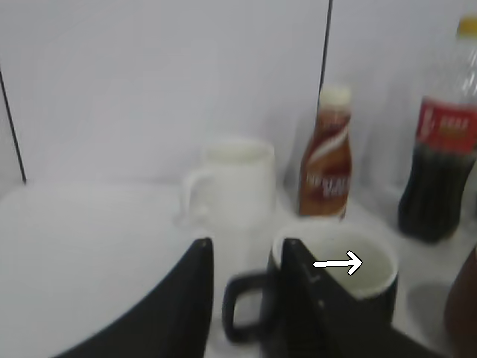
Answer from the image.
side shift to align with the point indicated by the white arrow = Right 8.2 centimetres
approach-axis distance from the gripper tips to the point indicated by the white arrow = 12.1 centimetres
